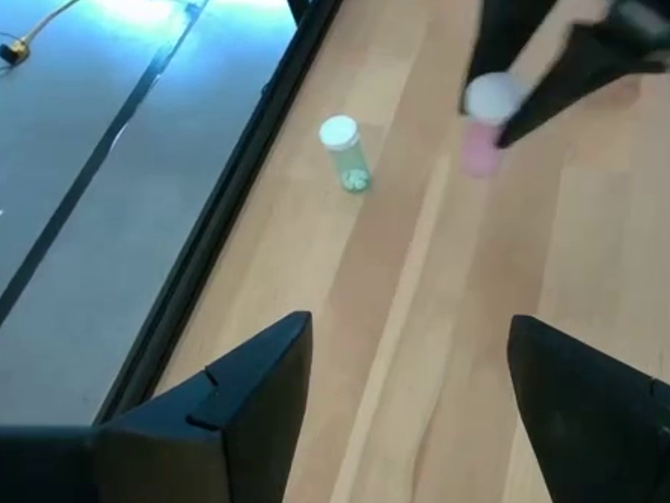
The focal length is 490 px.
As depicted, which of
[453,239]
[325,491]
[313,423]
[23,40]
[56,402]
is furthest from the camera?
[23,40]

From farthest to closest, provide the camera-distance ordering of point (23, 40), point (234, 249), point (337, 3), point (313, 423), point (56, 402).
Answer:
point (23, 40), point (56, 402), point (337, 3), point (234, 249), point (313, 423)

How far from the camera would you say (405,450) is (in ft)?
0.962

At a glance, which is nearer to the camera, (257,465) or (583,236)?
(257,465)

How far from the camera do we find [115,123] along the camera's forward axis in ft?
6.268

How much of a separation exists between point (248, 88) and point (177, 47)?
0.472 metres

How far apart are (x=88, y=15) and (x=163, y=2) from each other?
38.9 centimetres

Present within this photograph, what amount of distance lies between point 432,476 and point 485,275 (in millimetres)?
134

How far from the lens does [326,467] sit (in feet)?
0.988

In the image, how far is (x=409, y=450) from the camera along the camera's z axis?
0.960 ft

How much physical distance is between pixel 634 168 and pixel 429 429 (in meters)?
0.236

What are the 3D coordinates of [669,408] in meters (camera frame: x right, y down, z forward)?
(0.044, 0.021, 0.061)

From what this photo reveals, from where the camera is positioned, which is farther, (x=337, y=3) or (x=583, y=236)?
(x=337, y=3)

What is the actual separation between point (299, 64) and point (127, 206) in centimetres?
139.2

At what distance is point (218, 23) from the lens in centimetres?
205.2

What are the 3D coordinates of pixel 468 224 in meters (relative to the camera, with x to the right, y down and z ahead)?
(0.099, -0.020, 0.353)

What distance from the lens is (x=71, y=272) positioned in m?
1.621

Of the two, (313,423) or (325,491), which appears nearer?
(325,491)

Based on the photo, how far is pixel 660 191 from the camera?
0.325 meters

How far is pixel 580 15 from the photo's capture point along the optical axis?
41.9 cm

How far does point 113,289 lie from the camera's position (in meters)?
1.546

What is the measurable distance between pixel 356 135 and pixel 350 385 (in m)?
0.172

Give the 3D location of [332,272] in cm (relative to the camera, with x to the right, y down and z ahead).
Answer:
(-0.1, 1.6, 36.5)
